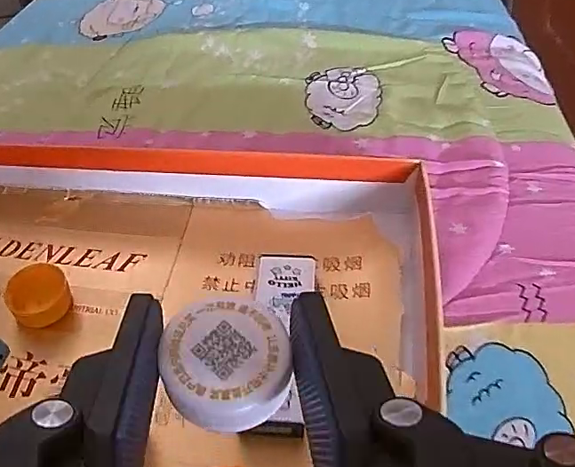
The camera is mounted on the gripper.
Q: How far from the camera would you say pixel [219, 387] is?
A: 4.3 in
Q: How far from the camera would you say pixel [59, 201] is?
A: 11.0 in
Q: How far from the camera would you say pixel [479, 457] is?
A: 3.1 in
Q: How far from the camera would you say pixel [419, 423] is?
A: 3.2 in
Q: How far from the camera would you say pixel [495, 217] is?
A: 10.4 in
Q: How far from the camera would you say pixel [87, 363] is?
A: 3.7 in
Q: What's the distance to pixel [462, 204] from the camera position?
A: 10.6 in
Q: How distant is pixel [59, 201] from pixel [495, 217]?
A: 9.1 in
